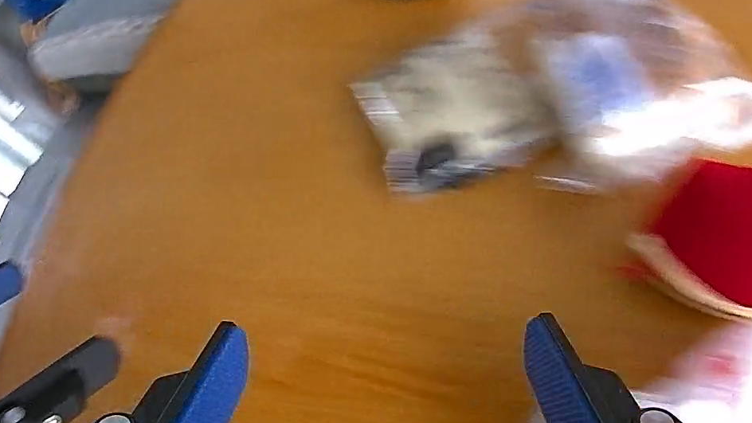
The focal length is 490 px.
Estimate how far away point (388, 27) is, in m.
0.298
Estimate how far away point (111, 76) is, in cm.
123.8
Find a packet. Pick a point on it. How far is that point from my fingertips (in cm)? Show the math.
Where the fingertips would meet: pixel (391, 338), depth ~ 12.9 cm
Packet: pixel (451, 113), depth ~ 22.7 cm
Forward = object depth - fingertip depth = 22.7 - 12.9 = 9.8 cm
Right of the fingertips ~ 2.9 cm
Down from the fingertips ~ -7.9 cm
Straight-line distance = sqrt(forward**2 + right**2 + down**2) = sqrt(9.8**2 + 2.9**2 + (-7.9)**2) = 12.9 cm
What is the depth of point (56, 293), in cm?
28.7
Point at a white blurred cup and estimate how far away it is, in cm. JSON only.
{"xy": [746, 376], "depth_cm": 14.7}
